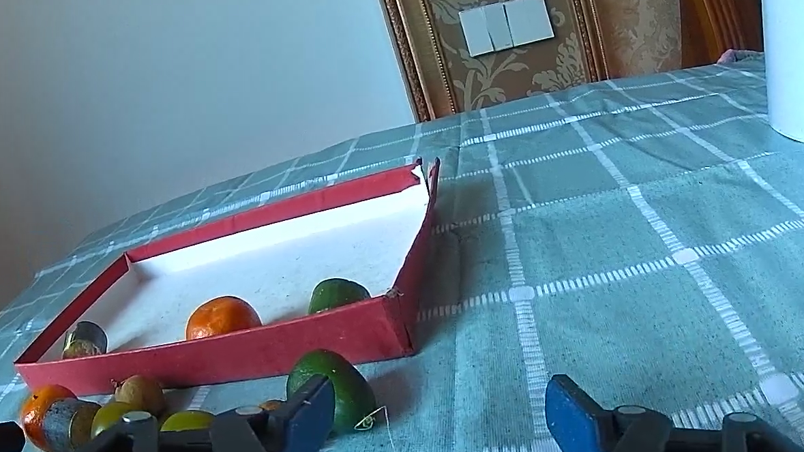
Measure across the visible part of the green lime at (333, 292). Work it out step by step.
Real size ≈ 2.7 cm
Edges: (311, 299), (361, 285)
Apparent size = √((361 - 311)² + (299 - 285)²) = 52 px
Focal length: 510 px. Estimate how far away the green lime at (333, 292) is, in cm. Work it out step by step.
Distance = focal length × real size / apparent size = 510 × 2.7 / 52 = 26.5 cm
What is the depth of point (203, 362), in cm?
24.9
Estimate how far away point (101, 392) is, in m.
0.275
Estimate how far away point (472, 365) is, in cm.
22.3
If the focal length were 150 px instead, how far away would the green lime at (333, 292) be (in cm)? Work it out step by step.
Distance = focal length × real size / apparent size = 150 × 2.7 / 52 = 7.8 cm
